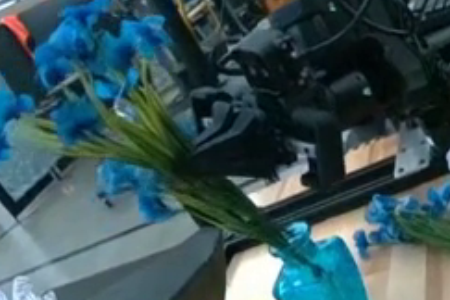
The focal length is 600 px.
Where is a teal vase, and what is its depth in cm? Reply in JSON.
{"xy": [321, 291], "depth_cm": 57.2}
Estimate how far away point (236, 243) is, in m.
0.897
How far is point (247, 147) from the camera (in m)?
0.488
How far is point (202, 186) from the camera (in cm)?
50.4
